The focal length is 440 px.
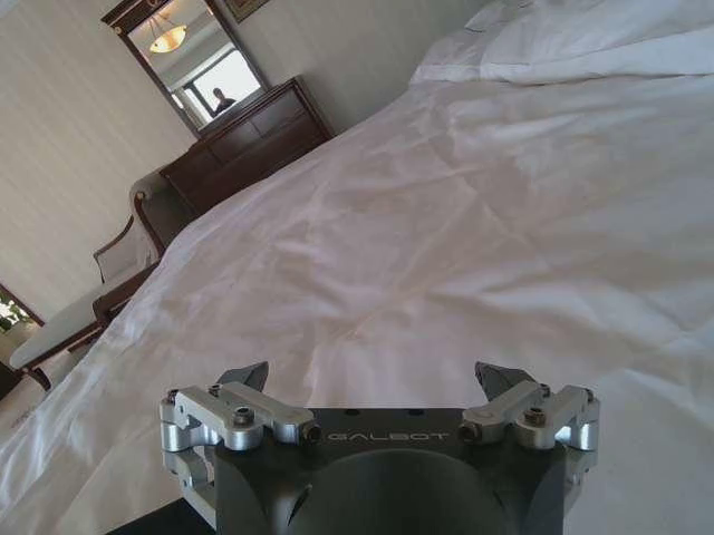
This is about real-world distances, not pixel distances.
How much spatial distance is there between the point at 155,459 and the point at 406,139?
26.54 inches

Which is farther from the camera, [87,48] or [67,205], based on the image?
[67,205]

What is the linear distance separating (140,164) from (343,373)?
3707 mm

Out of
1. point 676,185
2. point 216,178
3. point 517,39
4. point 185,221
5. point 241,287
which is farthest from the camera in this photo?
point 185,221

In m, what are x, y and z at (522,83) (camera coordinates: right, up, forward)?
(0.307, 0.340, 0.778)

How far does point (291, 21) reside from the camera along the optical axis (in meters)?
3.113

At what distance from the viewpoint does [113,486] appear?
0.436 m

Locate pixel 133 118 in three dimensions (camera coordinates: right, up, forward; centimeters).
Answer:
(-169.6, 119.6, 337.5)

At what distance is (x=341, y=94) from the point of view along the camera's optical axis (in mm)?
3332

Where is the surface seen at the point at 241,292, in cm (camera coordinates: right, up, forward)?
(-17.6, -3.3, 70.1)

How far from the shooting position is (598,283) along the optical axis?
0.941ft

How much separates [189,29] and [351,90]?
1.232 m

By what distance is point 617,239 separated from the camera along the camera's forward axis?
310 mm

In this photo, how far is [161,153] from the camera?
11.465 ft

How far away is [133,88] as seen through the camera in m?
3.282

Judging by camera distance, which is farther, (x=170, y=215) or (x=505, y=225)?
(x=170, y=215)

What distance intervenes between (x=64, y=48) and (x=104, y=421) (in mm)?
3614

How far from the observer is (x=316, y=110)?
9.668 ft

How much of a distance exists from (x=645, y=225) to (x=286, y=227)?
0.643 metres

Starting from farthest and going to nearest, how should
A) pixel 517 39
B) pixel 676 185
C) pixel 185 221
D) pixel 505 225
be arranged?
pixel 185 221 > pixel 517 39 > pixel 505 225 > pixel 676 185

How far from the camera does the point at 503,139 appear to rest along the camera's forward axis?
606 millimetres

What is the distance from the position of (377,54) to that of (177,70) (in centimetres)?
147.7
